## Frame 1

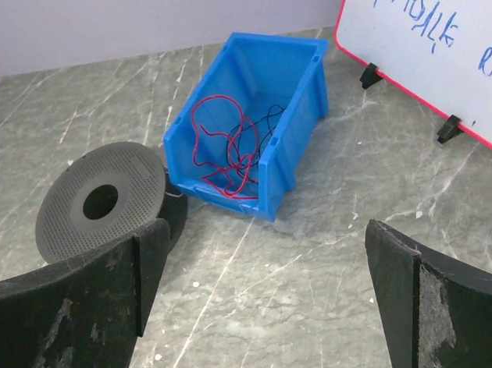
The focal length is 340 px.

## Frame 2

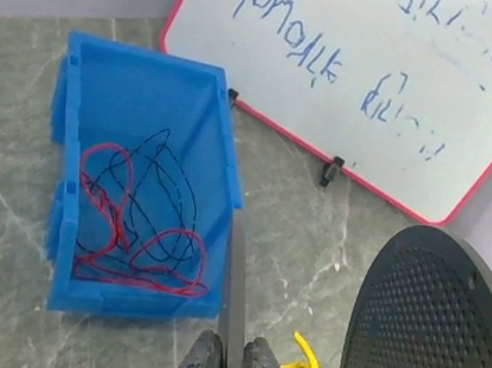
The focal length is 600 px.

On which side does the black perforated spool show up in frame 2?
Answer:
right
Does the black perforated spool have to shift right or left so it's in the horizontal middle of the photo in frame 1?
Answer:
right
